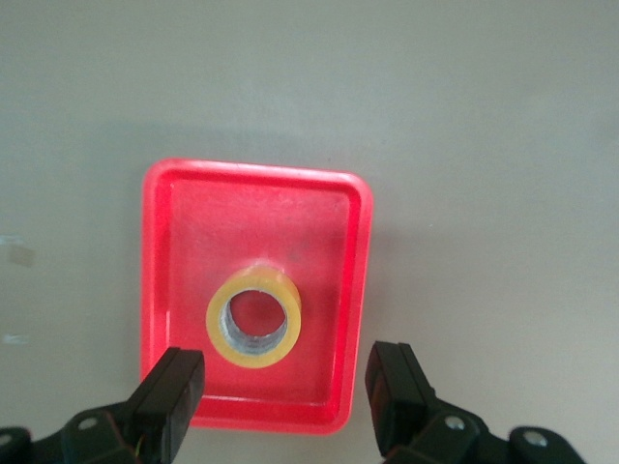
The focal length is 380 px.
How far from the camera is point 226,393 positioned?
49.9 cm

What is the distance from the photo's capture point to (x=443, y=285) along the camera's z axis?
0.48 metres

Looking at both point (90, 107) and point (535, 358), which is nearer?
point (90, 107)

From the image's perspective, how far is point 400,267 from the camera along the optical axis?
1.558 feet

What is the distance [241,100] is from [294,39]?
0.307ft

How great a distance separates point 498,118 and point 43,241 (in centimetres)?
58.2

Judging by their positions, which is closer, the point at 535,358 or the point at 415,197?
the point at 415,197

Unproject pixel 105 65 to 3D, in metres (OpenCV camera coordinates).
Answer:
(-0.242, -0.198, 0.436)

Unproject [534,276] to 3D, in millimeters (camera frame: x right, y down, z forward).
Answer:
(286, 56, 478)

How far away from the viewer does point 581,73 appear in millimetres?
441

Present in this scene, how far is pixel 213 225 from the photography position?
465 millimetres

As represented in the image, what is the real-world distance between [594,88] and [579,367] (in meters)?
0.36

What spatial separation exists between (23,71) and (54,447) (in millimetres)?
474

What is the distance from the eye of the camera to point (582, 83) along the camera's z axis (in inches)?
17.43

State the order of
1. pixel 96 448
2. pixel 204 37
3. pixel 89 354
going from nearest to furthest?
pixel 96 448, pixel 204 37, pixel 89 354

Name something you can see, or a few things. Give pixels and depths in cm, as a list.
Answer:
- tape (252,360): 44.4 cm
- red tray (329,232): 46.6 cm

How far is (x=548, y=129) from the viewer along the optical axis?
45.0cm

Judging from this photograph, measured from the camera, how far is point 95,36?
431 millimetres
